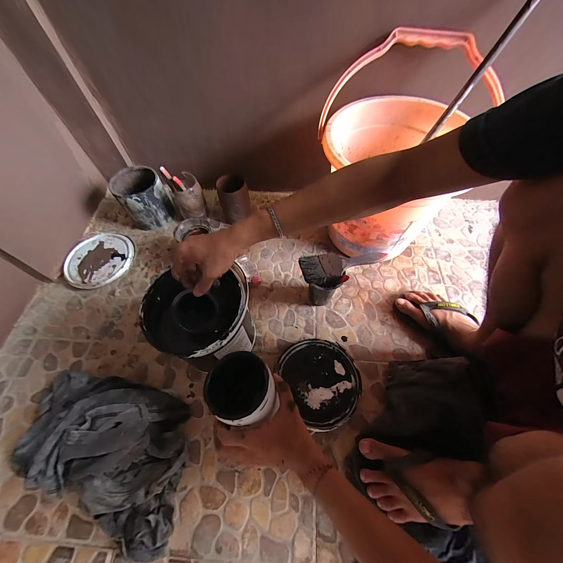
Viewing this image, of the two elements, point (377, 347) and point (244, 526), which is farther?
point (377, 347)

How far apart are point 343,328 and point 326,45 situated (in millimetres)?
574

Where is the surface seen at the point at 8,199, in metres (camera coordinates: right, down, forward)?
(-0.625, -0.189, 0.565)

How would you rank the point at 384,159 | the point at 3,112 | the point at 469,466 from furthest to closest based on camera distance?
the point at 3,112 → the point at 469,466 → the point at 384,159

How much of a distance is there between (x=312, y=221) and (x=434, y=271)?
472mm

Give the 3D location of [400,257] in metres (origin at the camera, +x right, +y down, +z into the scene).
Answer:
(0.328, -0.065, 0.678)

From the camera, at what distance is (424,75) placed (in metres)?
0.505

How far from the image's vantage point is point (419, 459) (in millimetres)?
410

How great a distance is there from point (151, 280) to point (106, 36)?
0.527 meters

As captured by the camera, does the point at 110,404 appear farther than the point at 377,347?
No

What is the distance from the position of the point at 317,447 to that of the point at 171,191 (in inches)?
26.53

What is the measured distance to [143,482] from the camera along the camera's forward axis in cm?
41.6

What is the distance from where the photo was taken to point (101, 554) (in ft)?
1.312

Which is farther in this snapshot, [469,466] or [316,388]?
[316,388]

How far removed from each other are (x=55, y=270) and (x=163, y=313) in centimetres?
45.4

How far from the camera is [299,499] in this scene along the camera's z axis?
1.403 ft

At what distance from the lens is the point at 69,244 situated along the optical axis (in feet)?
2.249

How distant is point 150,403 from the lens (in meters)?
0.480

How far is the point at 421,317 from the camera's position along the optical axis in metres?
0.560

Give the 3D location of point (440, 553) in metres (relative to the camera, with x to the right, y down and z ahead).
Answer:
(0.248, 0.423, 0.384)

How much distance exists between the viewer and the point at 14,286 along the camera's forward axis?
1.981 feet

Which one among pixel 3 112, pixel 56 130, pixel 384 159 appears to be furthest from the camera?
pixel 56 130

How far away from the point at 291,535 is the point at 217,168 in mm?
876
